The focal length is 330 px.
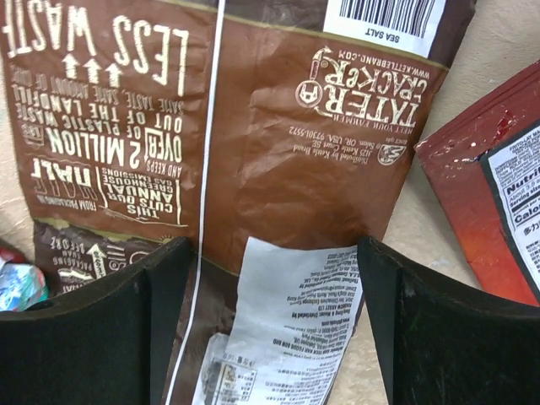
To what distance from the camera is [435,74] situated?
11.8cm

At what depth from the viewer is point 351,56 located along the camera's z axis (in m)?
0.110

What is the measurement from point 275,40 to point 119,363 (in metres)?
0.105

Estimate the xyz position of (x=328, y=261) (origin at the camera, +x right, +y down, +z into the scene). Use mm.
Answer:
(23, 23, 143)

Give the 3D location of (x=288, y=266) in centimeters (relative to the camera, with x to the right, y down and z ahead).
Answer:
(0.5, 2.5, 14.0)

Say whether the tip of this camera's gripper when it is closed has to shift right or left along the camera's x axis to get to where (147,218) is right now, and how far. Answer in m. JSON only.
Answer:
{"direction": "left", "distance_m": 0.056}

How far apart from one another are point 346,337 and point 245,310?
5.4 cm

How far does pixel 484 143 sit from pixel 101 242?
173 mm

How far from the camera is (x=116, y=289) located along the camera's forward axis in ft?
0.284

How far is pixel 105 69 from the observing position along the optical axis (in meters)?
0.112

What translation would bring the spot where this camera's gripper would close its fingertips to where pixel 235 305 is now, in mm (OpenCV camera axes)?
(-17, 29, 3)

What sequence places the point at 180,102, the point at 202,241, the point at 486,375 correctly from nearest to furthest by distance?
the point at 486,375
the point at 180,102
the point at 202,241

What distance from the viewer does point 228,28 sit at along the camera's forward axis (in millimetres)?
107

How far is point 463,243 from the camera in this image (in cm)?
15.5

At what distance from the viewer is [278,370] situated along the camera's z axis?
0.534ft

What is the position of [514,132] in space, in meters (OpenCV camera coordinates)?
(0.093, -0.029, 0.128)

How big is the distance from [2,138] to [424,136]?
0.195 m

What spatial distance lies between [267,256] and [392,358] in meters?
0.059

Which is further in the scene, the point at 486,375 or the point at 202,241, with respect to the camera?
the point at 202,241

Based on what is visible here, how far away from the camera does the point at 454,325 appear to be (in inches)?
2.70

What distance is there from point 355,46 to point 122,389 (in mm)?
122

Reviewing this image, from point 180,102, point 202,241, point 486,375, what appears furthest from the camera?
point 202,241

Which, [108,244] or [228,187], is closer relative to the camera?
[228,187]

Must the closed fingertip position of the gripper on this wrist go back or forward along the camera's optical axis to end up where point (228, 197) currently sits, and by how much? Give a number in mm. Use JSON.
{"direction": "back", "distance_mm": 19}

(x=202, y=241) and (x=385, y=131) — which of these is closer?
(x=385, y=131)

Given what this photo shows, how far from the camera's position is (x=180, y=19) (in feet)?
0.348

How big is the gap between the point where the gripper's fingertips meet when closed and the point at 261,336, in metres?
0.047
